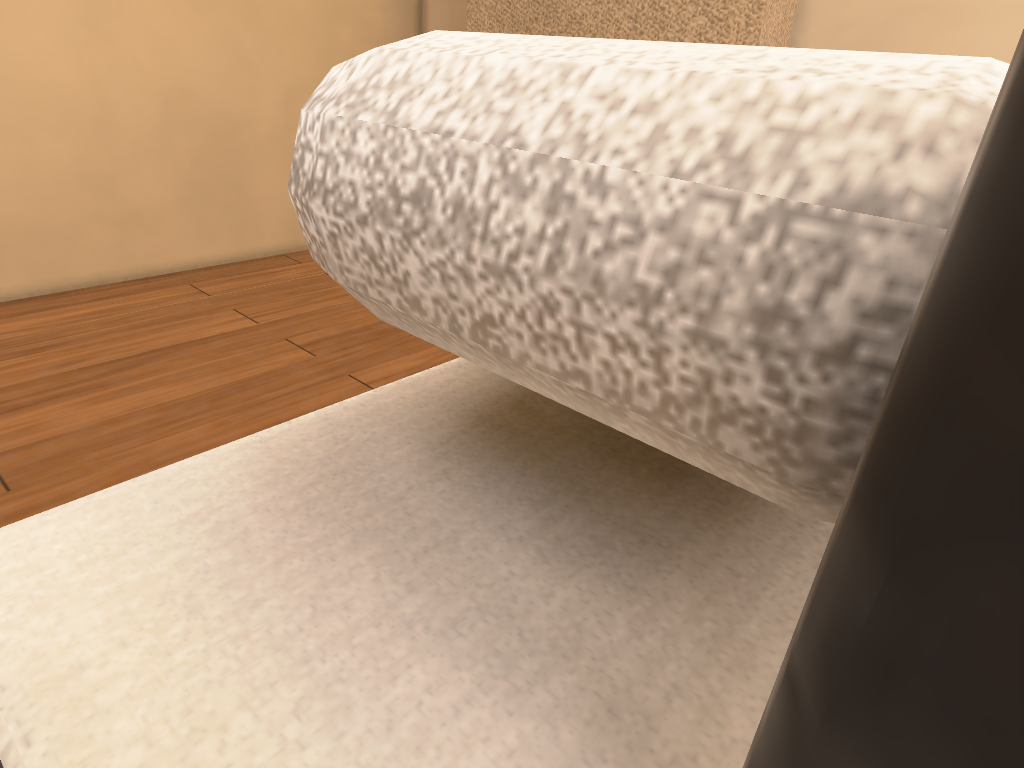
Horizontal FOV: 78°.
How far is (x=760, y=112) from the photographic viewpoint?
5.63 inches

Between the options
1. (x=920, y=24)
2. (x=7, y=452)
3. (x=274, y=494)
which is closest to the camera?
(x=274, y=494)

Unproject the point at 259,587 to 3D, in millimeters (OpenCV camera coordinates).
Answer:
(-100, 80, 251)

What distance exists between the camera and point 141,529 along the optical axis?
276 millimetres

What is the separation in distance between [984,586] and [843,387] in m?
0.068

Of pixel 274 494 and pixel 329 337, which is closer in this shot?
pixel 274 494

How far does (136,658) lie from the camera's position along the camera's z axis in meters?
0.219

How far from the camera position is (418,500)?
30.7cm

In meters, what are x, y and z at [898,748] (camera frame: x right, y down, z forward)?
(0.047, 0.044, 0.077)

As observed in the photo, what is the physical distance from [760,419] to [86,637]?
236 millimetres

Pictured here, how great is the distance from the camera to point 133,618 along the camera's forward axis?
9.20 inches

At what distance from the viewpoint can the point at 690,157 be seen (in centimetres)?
14.6

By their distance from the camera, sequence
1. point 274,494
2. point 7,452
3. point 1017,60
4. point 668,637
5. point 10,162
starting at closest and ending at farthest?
point 1017,60 → point 668,637 → point 274,494 → point 7,452 → point 10,162

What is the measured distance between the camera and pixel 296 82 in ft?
6.646

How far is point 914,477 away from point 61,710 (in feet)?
0.803

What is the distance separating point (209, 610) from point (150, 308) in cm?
169.5

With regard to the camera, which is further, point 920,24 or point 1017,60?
point 920,24

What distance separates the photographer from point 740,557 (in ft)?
0.942

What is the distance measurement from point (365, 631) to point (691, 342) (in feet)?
0.542

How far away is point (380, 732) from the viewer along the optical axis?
0.661 feet

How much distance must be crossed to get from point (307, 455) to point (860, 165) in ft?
0.932

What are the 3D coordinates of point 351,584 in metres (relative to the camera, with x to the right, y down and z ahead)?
(-0.064, 0.081, 0.256)
